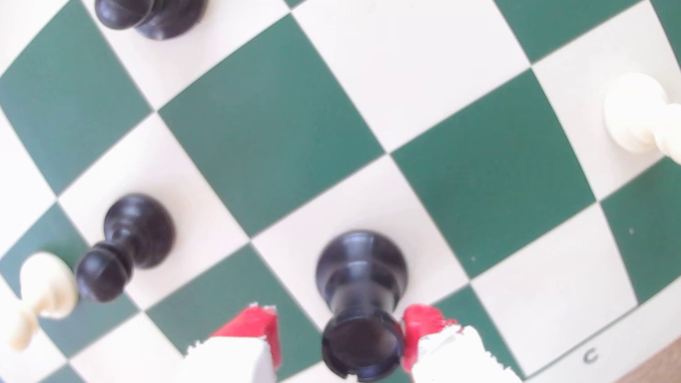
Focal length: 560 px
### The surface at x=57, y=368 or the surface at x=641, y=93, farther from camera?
Of the two, the surface at x=57, y=368 and the surface at x=641, y=93, the farther is the surface at x=57, y=368.

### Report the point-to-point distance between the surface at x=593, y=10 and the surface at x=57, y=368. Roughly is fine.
The distance of the surface at x=593, y=10 from the surface at x=57, y=368 is about 17 cm.

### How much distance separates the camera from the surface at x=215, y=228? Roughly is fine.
The surface at x=215, y=228 appears at a camera distance of 12 cm.

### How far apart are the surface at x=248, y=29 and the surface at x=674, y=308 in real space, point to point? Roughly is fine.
The surface at x=674, y=308 lies at a distance from the surface at x=248, y=29 of about 13 cm.

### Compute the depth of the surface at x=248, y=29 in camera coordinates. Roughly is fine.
The surface at x=248, y=29 lies at roughly 11 cm from the camera.

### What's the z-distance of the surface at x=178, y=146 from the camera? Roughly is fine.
The range from the camera to the surface at x=178, y=146 is 12 cm.

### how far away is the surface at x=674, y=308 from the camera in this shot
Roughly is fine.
The distance from the camera to the surface at x=674, y=308 is 13 cm.

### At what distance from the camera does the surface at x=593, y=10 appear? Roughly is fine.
From the look of it, the surface at x=593, y=10 is 10 cm from the camera.

